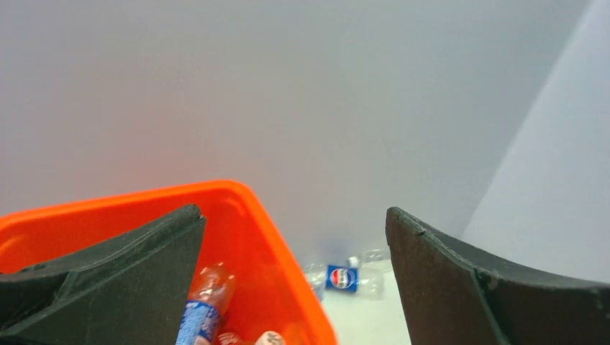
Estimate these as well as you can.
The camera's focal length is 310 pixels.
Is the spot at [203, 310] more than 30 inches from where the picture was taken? No.
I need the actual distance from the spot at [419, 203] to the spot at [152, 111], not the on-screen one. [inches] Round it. 26 inches.
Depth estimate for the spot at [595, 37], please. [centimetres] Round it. 61 centimetres.
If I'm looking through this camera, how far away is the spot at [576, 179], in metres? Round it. 0.66 metres.
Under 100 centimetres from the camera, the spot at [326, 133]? Yes.
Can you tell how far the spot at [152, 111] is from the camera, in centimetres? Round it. 48 centimetres.
